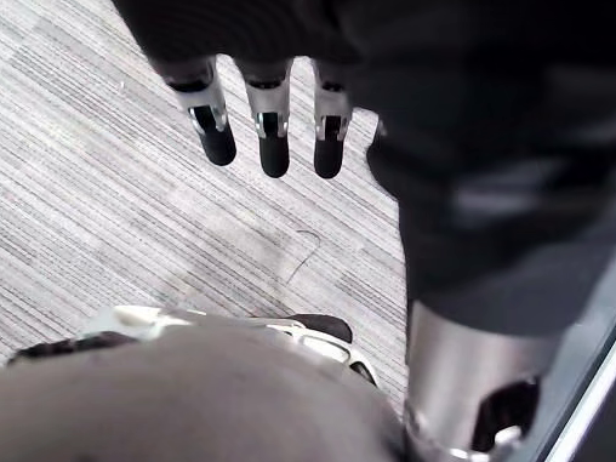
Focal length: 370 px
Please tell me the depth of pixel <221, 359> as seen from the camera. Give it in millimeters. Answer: 103 mm.
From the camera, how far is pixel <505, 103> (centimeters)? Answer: 5.2 cm.
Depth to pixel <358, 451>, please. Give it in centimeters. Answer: 8.7 cm.
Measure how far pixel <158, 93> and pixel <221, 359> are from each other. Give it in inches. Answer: 24.9 in.
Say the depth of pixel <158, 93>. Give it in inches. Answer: 24.9 in.
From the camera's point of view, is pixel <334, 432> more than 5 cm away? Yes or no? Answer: Yes.
